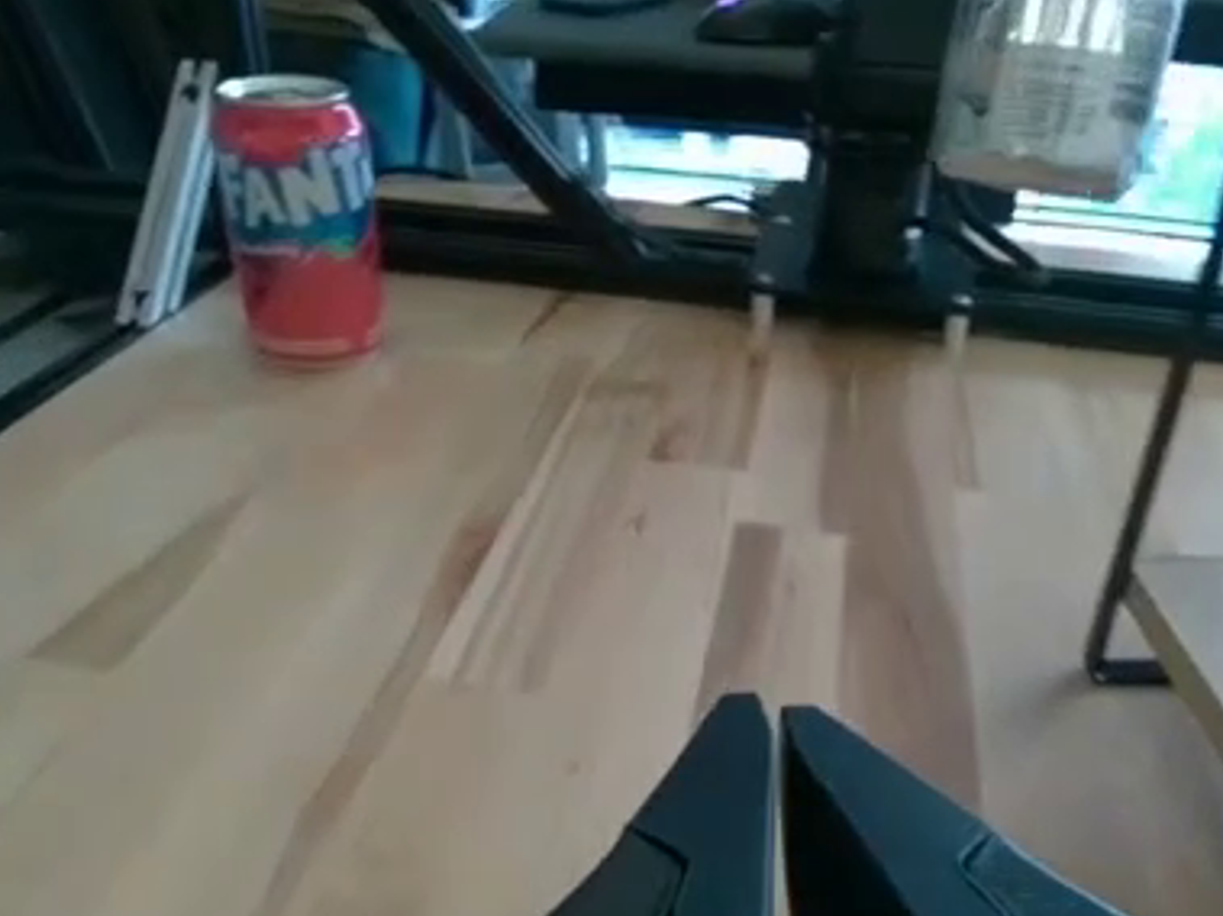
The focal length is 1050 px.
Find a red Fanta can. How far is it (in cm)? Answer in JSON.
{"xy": [285, 124], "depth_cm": 44.0}
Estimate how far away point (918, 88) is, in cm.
51.0
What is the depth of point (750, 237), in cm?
65.2
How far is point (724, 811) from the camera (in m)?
0.08
